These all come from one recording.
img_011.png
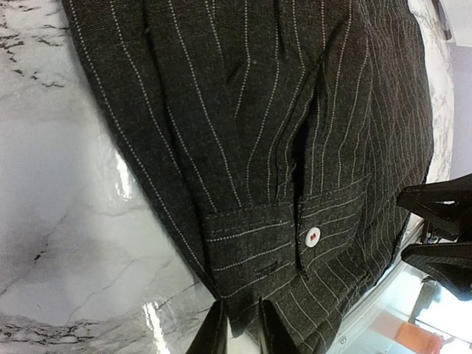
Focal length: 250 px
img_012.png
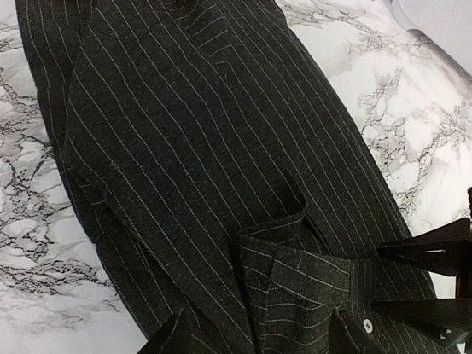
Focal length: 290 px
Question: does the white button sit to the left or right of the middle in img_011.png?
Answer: right

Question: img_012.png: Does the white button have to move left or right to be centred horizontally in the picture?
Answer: left

